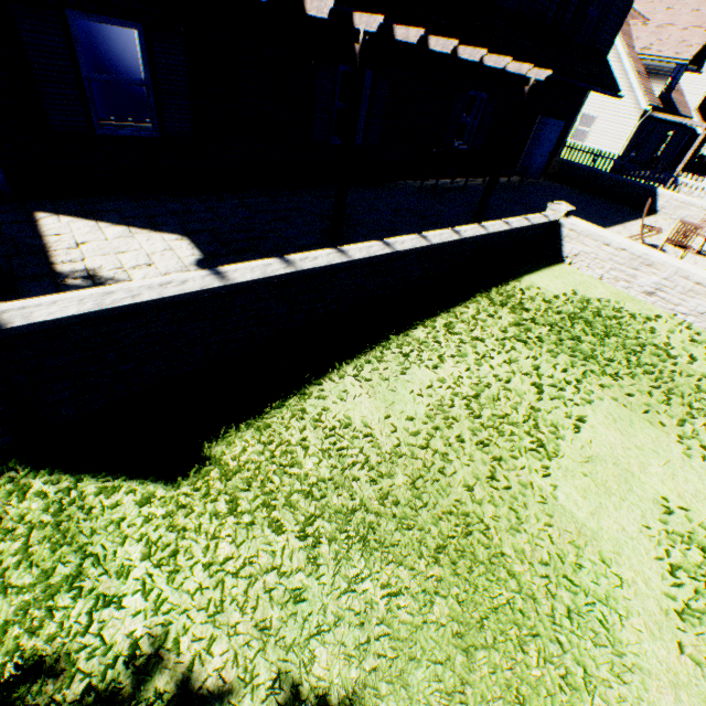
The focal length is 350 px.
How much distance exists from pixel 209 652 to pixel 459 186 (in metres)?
13.2

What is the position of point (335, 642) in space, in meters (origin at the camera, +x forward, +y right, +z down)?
(2.63, -0.13, 2.16)

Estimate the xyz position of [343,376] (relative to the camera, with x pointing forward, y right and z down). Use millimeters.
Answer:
(4418, -117, 297)

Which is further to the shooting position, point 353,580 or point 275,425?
point 275,425

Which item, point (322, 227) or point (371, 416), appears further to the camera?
point (322, 227)

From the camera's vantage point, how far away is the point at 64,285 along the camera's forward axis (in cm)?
437

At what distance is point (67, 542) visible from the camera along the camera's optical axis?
2.90 meters

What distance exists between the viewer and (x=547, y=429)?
13.9 ft

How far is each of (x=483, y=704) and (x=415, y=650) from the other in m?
0.54

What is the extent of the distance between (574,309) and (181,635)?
23.0 ft

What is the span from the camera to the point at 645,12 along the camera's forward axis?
86.2 feet

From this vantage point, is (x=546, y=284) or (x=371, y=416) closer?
(x=371, y=416)

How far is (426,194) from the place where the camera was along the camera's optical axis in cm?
1052

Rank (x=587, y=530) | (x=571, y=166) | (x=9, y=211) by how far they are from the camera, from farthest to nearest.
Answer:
(x=571, y=166) > (x=9, y=211) > (x=587, y=530)

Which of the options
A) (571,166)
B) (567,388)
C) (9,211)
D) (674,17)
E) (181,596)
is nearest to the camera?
(181,596)

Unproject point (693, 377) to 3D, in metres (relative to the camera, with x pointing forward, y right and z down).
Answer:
(5.36, 5.17, 0.38)

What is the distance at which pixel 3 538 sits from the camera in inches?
114

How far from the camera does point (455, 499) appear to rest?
345cm

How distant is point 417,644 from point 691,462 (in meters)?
3.89

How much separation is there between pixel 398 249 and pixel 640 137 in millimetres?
25898

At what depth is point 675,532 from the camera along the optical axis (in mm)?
3436

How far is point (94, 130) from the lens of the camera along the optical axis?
6.08m

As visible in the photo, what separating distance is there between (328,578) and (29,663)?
2.09 meters
